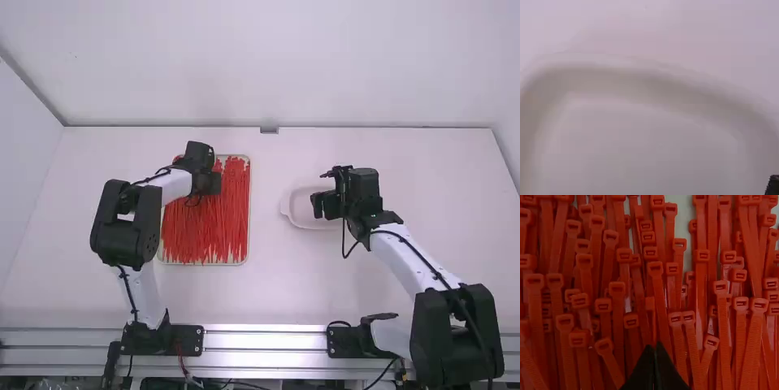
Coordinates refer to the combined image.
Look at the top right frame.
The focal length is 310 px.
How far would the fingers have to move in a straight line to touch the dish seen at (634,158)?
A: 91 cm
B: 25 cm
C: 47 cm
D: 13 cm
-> D
